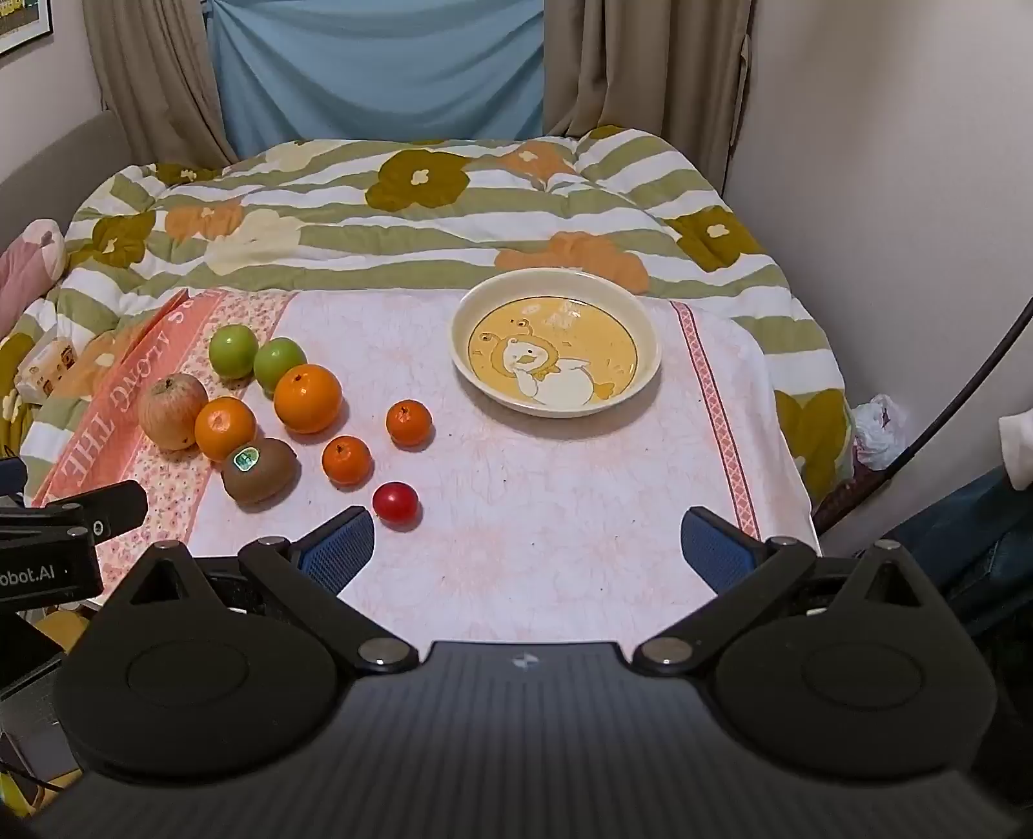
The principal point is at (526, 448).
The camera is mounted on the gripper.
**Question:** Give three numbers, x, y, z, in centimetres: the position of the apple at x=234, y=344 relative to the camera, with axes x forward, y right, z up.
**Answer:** [40.9, -28.3, 5.3]

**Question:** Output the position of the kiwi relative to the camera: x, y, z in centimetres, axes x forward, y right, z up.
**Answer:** [32.9, -20.3, -5.3]

